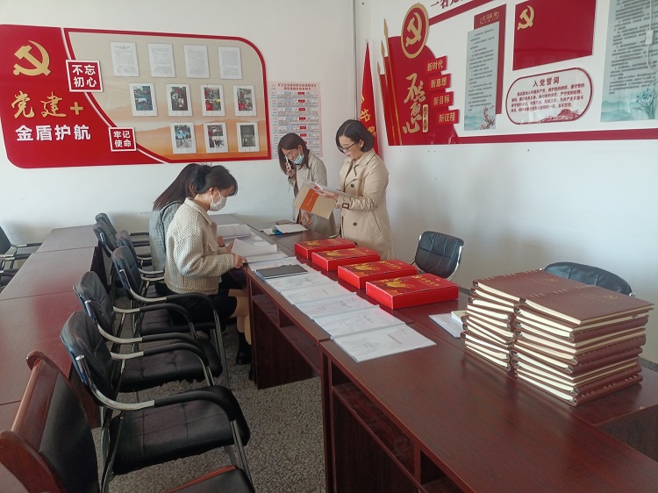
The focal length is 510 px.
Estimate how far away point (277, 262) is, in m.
3.02
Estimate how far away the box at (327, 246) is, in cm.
328.7
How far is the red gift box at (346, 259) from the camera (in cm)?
296.5
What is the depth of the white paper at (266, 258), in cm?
321.5
